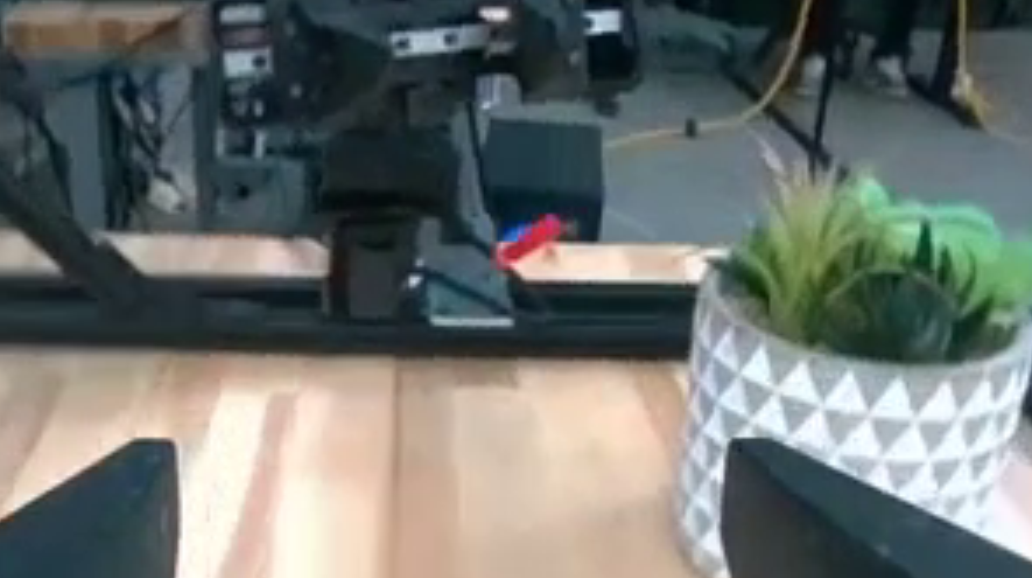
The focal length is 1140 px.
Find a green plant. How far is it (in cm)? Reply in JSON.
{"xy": [886, 278], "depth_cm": 42.4}
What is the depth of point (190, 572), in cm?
50.2
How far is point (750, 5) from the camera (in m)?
3.580
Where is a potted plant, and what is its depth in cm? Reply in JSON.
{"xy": [862, 348], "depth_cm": 43.4}
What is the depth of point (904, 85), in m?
4.078
